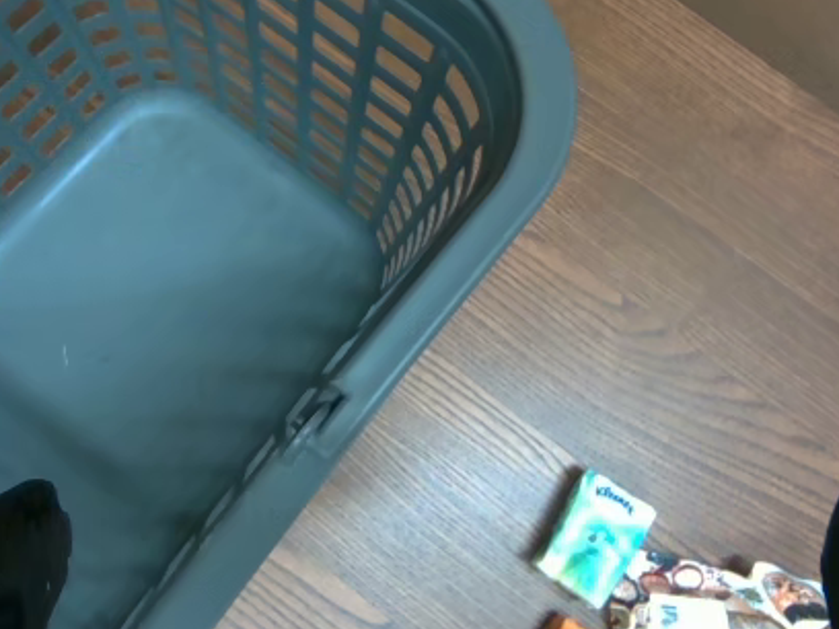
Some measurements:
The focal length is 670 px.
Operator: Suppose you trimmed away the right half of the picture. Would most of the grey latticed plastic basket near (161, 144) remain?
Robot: Yes
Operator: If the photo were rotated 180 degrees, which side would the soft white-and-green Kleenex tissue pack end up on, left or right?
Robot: Left
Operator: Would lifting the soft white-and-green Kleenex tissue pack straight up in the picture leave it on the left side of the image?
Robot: No
